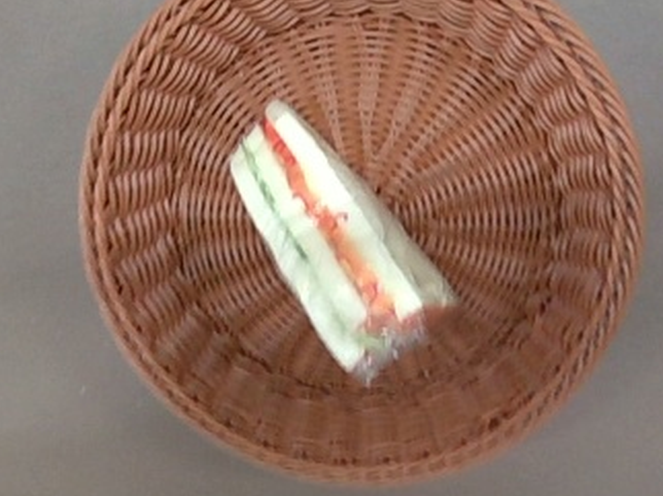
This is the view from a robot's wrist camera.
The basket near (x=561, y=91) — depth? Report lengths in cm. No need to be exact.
roughly 41 cm

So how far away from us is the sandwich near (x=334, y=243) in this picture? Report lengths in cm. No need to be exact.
roughly 37 cm

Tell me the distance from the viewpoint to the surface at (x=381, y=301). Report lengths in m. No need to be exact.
roughly 0.35 m

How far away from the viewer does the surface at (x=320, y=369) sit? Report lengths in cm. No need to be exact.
roughly 48 cm

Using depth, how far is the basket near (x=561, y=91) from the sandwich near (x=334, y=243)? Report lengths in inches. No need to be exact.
roughly 6 in

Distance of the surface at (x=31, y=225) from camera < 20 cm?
no

